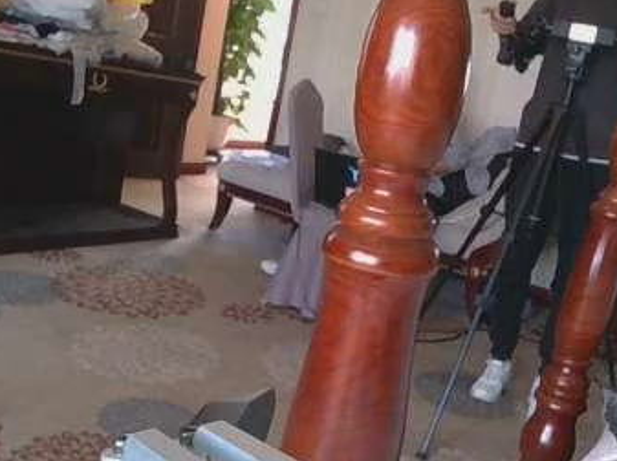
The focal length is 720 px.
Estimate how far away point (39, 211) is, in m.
3.234
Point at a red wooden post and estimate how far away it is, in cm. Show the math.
Location: (400, 138)
Endpoints: (353, 114), (450, 133)
Apparent size = sqrt((450 - 353)**2 + (133 - 114)**2) = 99 px
Actual size ~ 7.1 cm
Distance from the camera = focal length * actual size / apparent size = 720 * 7.1 / 99 = 51.6 cm
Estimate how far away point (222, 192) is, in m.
3.873
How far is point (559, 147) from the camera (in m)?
2.194
